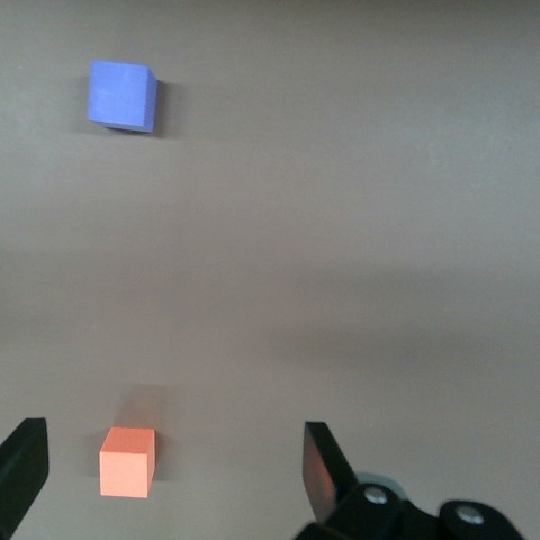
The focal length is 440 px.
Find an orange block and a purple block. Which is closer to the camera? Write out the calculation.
Orange block: pixel (126, 461), depth ≈ 54.7 cm
Purple block: pixel (119, 93), depth ≈ 45.2 cm
Compare the depths: 45.2 < 54.7
Closer to the camera: purple block
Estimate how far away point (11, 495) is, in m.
0.122
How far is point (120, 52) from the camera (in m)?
0.497
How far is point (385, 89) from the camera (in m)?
0.498
